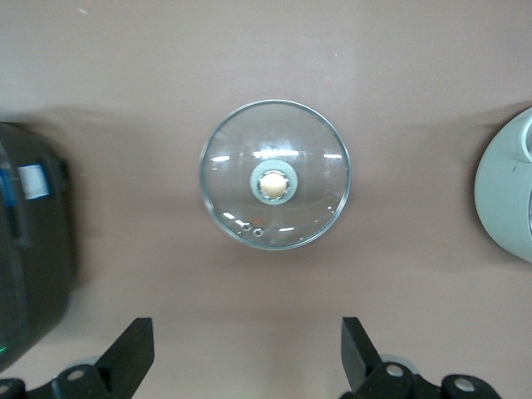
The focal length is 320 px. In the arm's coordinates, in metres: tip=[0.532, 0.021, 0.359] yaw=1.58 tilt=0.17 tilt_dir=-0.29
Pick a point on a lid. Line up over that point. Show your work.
Lid: at (276, 166)
Going straight down, the gripper lands at: (271, 193)
Offset right in the picture: about 0.006 m
Offset up in the picture: about 0.033 m
Picture right, in the arm's axes = (cos(yaw), sin(yaw)) = (cos(1.58), sin(1.58)) = (-0.009, 1.000)
Picture up, in the arm's axes = (-sin(yaw), cos(yaw)) = (-1.000, -0.009)
Move = offset right * picture right + offset up * picture up = 0.006 * (-0.009, 1.000) + 0.033 * (-1.000, -0.009) = (-0.033, 0.006) m
New position = tip + move = (0.532, 0.021) + (-0.033, 0.006) = (0.499, 0.027) m
Length of the move = sqrt((-0.033)^2 + 0.006^2) = 0.034 m
Lined up already (within 0.02 m)? 0.034 >= 0.02, so no
